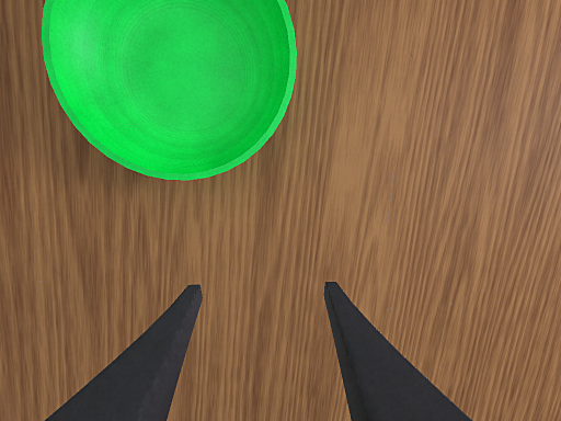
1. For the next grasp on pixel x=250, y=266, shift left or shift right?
left
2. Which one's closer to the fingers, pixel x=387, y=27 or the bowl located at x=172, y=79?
bowl located at x=172, y=79
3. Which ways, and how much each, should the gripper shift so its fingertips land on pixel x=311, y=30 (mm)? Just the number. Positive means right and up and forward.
[+25, +91, +91]
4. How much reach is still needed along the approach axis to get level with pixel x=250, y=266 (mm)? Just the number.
57
